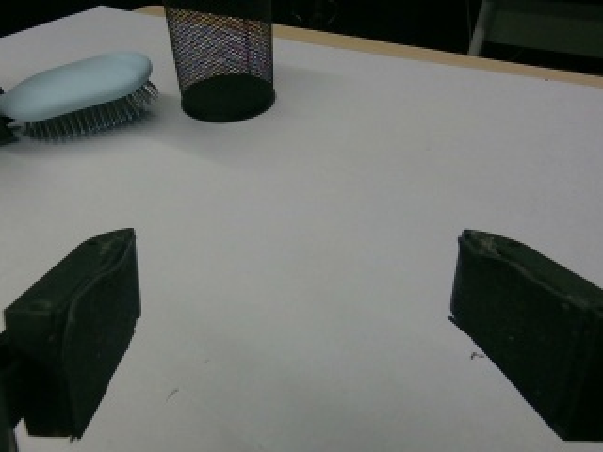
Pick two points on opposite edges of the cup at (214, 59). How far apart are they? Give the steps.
Actual size ~ 7.5 cm
Edges: (176, 61), (272, 58)
Apparent size = sqrt((272 - 176)**2 + (61 - 58)**2) = 96 px
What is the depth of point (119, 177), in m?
0.29
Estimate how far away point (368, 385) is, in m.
0.17
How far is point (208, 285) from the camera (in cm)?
21.3
